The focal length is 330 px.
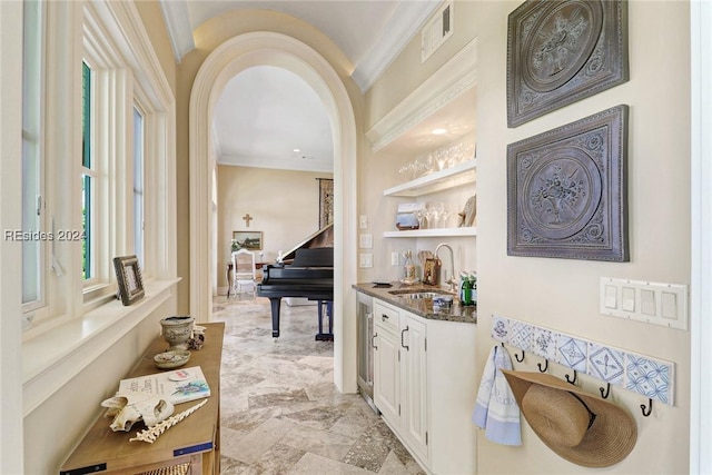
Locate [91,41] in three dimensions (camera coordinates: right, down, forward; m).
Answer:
(-1.06, -0.79, 1.33)

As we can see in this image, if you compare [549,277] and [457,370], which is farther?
[457,370]

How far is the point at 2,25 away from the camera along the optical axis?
0.52m

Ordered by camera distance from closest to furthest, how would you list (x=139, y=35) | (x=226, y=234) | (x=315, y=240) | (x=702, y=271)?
(x=702, y=271), (x=139, y=35), (x=315, y=240), (x=226, y=234)

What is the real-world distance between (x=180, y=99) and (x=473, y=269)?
8.21ft

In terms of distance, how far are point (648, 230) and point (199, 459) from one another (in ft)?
4.55

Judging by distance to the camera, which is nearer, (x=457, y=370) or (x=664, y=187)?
(x=664, y=187)

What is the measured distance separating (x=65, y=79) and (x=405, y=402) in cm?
222

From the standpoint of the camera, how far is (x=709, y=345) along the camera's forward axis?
0.71 metres

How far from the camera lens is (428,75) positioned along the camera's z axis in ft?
7.00

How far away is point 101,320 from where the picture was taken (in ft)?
3.52

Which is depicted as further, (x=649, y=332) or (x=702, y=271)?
(x=649, y=332)

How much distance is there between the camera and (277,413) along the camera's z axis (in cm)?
259

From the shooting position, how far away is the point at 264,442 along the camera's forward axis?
2.22 m

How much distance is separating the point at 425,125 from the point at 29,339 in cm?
227

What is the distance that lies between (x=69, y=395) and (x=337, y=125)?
259 cm

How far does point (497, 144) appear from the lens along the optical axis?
4.99 feet

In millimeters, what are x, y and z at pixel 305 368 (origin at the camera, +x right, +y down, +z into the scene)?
(-535, 1388, 3492)

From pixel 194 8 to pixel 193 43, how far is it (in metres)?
0.23

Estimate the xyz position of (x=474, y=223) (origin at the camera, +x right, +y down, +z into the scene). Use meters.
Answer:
(0.80, -0.10, 2.22)

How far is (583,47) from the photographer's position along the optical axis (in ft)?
3.64

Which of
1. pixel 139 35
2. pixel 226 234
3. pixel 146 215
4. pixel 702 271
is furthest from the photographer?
pixel 226 234

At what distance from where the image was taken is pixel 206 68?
252 centimetres
